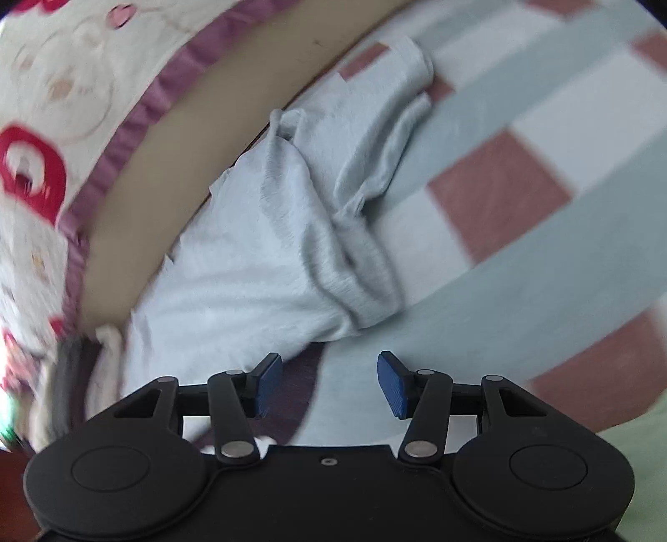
1. Give the depth of point x=79, y=310 relative to the camera.
25.7 inches
2. Which of the two, the garment near x=258, y=267 or point x=97, y=287, is further from the camera?
point x=97, y=287
3. Estimate the real-world distance between the garment near x=258, y=267 and point x=127, y=468.
9.4 inches
4. which is nearer, point x=462, y=332 or point x=252, y=288
point x=462, y=332
5. how far is point x=79, y=310 from point x=285, y=435 in real life
31.1 inches
6. what depth is point x=314, y=123 at
12.7 inches
